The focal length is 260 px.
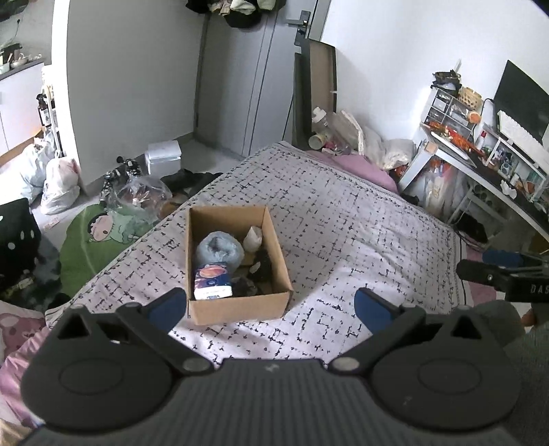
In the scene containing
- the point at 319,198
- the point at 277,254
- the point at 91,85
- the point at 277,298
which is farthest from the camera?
the point at 91,85

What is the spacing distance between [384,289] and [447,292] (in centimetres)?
21.8

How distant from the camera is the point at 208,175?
1.37 m

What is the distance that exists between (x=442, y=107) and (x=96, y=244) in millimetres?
1633

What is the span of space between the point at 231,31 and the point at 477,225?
1.79m

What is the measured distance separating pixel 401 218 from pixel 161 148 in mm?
1319

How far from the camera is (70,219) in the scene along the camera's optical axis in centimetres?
101.8

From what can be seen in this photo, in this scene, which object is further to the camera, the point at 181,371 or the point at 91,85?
the point at 91,85

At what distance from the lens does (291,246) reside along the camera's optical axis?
56.6 centimetres

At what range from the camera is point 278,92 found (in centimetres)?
130.7

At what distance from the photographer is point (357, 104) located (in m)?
1.14

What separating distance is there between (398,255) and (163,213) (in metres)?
1.04

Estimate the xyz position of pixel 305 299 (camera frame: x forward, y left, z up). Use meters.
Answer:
(0.466, -0.063, -0.132)

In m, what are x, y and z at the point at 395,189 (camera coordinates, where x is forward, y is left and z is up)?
(0.871, -0.464, 0.149)

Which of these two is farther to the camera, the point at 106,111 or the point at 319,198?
the point at 106,111

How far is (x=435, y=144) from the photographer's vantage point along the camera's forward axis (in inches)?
26.65

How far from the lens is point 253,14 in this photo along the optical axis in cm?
99.5

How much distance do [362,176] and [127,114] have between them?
1.26 m

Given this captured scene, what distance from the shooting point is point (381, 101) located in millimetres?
1064

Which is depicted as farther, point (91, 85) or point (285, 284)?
point (91, 85)

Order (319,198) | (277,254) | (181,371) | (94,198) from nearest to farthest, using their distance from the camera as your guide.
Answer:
(181,371) < (277,254) < (319,198) < (94,198)

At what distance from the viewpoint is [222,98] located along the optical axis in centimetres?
149.5

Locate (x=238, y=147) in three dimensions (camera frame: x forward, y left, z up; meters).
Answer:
(1.653, 0.222, 0.552)
